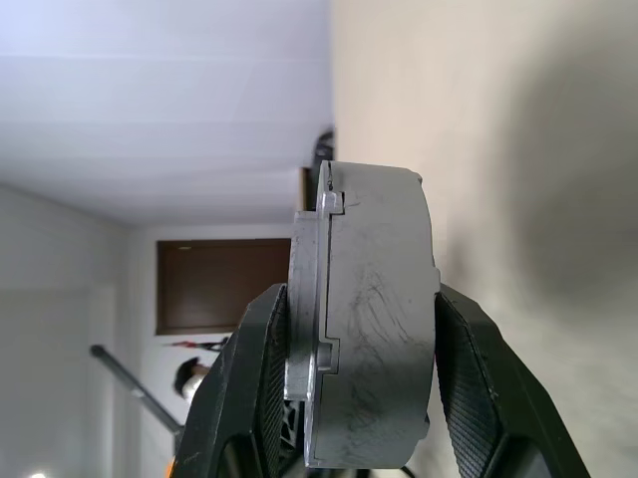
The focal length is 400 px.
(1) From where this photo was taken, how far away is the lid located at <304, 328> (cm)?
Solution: Close to 8.9 centimetres.
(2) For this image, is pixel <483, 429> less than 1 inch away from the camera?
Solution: no
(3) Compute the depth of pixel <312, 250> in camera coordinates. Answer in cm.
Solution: Maybe 9.7 centimetres.
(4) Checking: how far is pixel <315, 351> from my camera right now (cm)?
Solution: Around 8.3 centimetres.
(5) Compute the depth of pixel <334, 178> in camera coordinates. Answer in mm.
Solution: 96 millimetres from the camera.
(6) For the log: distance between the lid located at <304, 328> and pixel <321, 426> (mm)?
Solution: Roughly 21 millimetres in a straight line.
